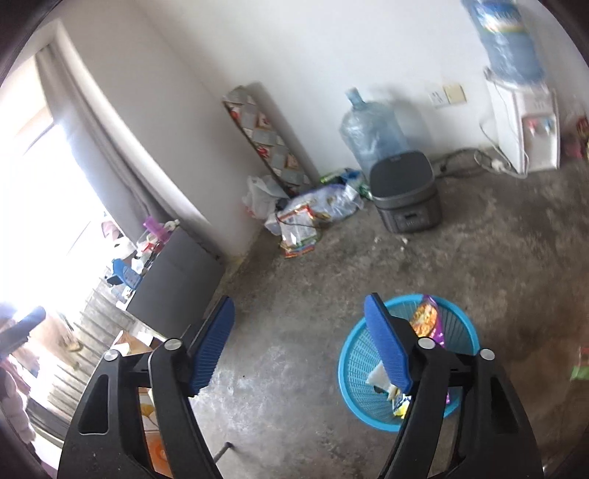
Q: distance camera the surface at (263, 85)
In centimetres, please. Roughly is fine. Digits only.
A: 106
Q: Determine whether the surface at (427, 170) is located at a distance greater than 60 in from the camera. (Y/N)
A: N
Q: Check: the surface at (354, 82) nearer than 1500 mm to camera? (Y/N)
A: Y
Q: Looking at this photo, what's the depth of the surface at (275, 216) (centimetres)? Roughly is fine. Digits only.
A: 122
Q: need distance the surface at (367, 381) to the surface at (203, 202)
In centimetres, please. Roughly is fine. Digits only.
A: 115
